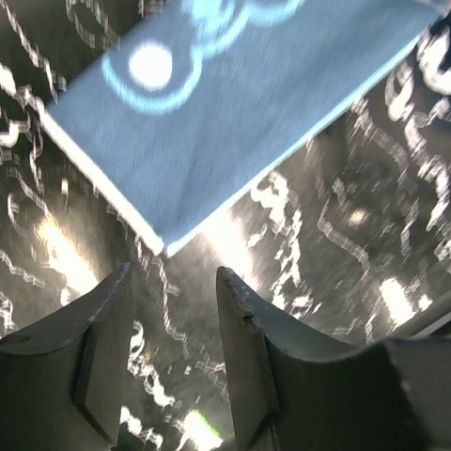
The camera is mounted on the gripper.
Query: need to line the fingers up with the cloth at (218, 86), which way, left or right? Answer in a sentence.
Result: The lateral correction needed for the cloth is to the right.
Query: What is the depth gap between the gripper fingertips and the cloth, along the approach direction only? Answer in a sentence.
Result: The cloth lies ahead of the gripper tips, along the gripper axis, by 0.15 metres.
